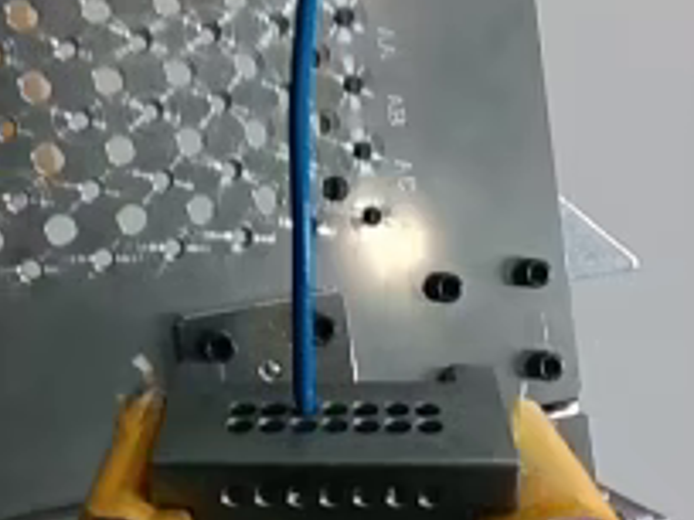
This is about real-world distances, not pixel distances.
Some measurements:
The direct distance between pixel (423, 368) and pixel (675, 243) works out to 5 inches.
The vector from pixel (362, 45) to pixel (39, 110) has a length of 4 inches.
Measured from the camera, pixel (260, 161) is 12 inches away.
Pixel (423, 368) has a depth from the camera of 12 inches.
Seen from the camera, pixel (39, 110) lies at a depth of 11 inches.
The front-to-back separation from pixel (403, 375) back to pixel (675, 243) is 3 inches.
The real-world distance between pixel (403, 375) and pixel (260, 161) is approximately 3 inches.
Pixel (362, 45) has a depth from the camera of 12 inches.
